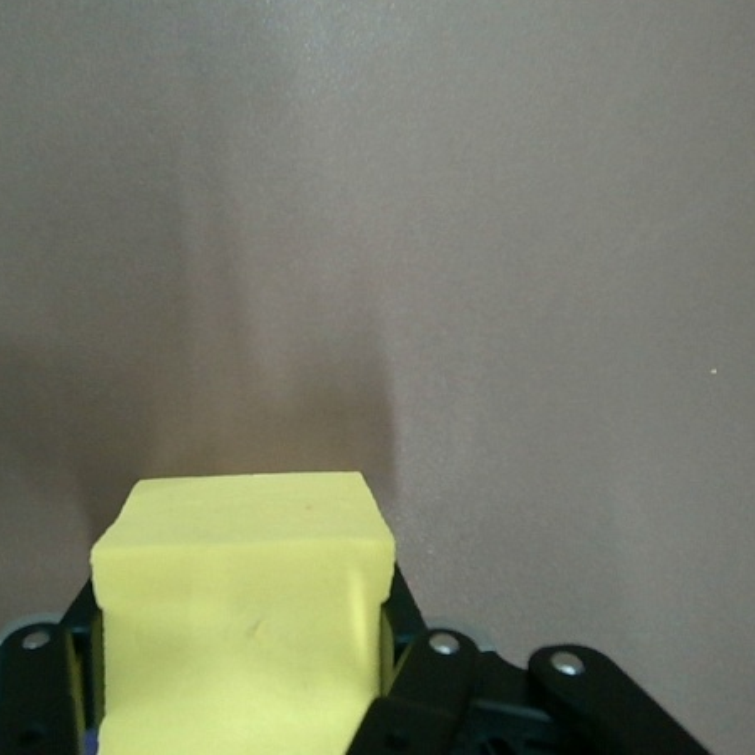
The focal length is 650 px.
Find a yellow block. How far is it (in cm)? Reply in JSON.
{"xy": [240, 586], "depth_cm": 12.5}
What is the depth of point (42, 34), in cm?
17.1
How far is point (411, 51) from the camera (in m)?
0.176
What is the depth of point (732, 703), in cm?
19.4
